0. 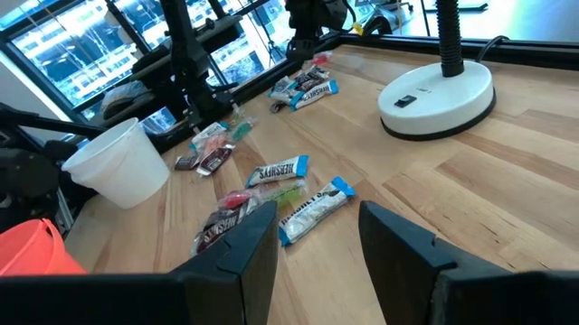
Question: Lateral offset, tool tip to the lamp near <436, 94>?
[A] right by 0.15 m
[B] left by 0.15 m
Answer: A

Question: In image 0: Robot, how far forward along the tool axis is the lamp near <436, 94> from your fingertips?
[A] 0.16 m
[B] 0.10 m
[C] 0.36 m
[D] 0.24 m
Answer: D

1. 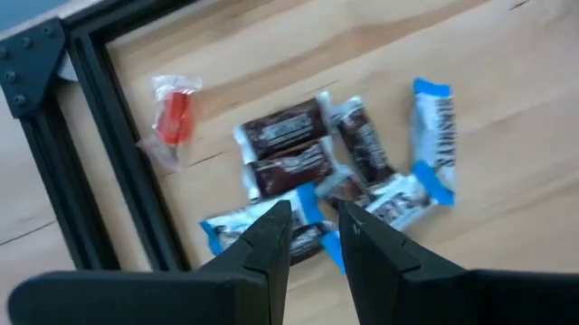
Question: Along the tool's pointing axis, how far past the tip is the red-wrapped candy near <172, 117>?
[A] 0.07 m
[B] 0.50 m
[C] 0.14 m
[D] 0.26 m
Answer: C

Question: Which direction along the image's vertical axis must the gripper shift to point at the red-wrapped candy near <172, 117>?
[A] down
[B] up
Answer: B

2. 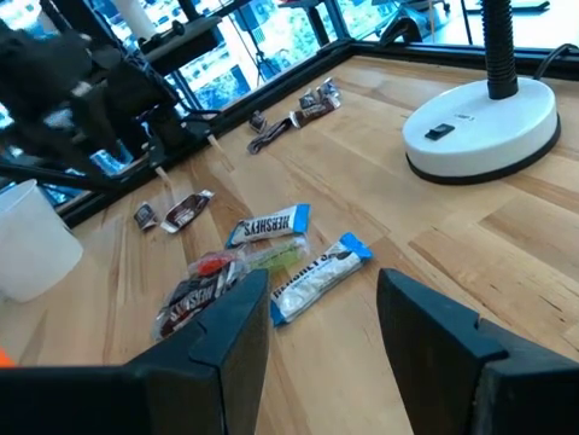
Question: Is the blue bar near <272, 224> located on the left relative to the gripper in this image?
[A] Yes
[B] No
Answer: A

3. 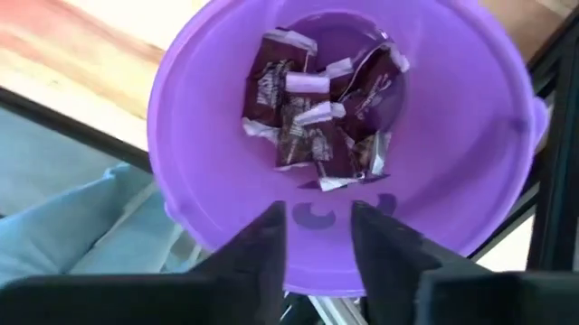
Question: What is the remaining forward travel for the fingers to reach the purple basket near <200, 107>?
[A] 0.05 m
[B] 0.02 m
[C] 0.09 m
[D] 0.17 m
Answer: A

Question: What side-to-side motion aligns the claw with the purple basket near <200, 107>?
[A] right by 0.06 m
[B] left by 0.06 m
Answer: B

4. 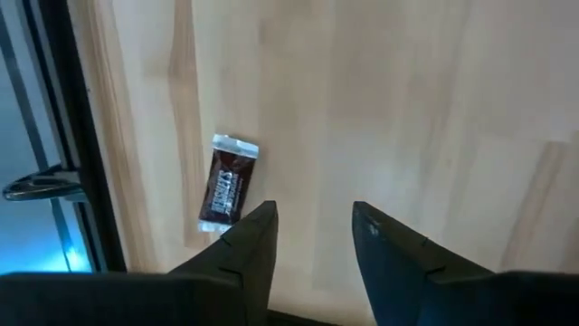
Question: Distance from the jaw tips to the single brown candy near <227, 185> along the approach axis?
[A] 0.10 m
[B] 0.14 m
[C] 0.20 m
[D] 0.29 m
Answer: A

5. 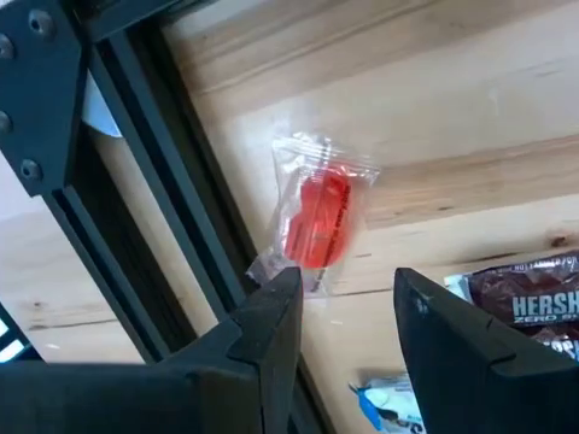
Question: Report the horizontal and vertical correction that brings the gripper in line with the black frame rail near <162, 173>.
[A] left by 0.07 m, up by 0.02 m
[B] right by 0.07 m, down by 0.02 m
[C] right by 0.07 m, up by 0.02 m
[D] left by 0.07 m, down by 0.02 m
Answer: A

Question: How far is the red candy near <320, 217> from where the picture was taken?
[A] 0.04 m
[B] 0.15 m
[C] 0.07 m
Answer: B

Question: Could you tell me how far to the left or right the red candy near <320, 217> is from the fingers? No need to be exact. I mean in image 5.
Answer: Left by 0.01 m

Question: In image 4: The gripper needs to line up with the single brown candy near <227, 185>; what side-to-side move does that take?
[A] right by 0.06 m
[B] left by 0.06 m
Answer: B

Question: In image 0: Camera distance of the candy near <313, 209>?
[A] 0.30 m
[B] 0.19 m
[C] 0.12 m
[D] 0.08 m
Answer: A

